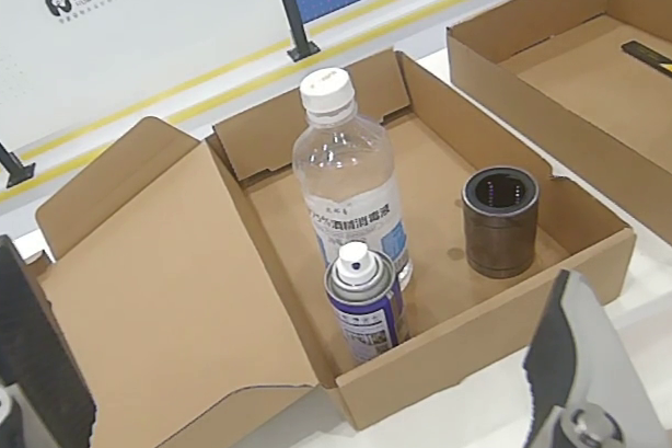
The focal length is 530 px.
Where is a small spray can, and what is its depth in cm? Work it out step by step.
Location: (365, 287)
Endpoints: (335, 310), (400, 285)
Size in pixels = √((400 − 335)² + (310 − 285)²) = 70 px
True size ≈ 4.1 cm
Distance = focal length × true size / size in pixels = 530 × 4.1 / 70 = 31.0 cm
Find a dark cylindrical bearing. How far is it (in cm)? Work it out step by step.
Location: (500, 198)
Endpoints: (501, 167), (501, 277)
Size in pixels = 277 − 167 = 110 px
True size ≈ 8.1 cm
Distance = focal length × true size / size in pixels = 530 × 8.1 / 110 = 39.0 cm
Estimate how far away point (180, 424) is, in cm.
32.9
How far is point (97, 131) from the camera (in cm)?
246.5
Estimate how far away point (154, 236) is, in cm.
47.4
